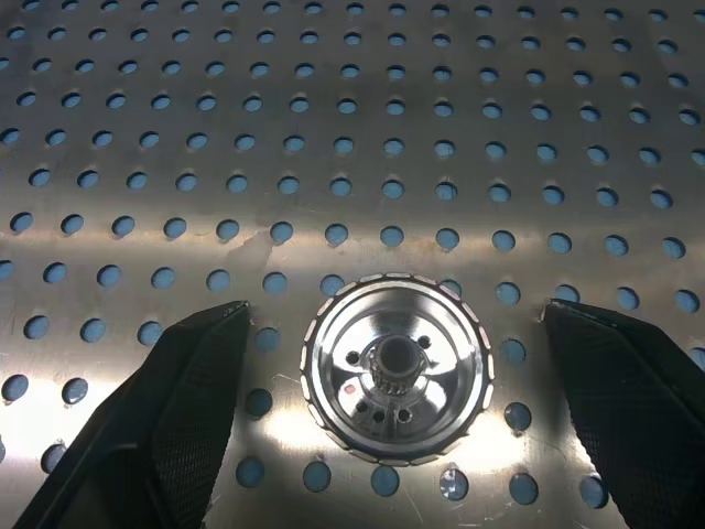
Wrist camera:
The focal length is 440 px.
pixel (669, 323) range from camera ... 10.8 cm
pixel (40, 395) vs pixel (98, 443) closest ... pixel (98, 443)
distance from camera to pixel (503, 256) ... 11.5 cm
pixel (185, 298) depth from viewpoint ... 11.1 cm
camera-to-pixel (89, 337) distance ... 10.7 cm
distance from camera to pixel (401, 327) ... 10.4 cm
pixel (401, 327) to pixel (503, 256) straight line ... 3.5 cm
